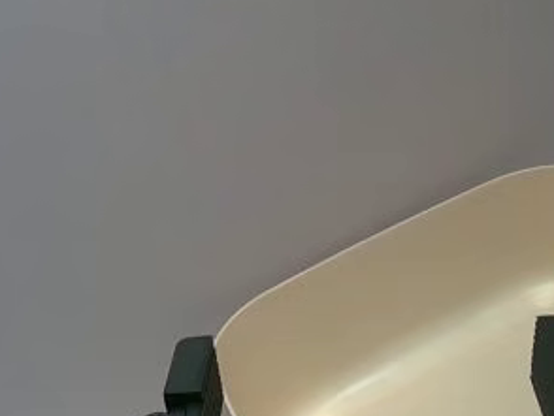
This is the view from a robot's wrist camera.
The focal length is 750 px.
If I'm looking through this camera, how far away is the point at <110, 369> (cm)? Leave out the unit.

39.1

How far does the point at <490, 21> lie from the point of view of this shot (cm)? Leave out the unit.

41.7

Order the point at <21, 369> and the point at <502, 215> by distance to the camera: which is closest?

point at <21, 369>

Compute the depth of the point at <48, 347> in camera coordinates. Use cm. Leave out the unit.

37.5

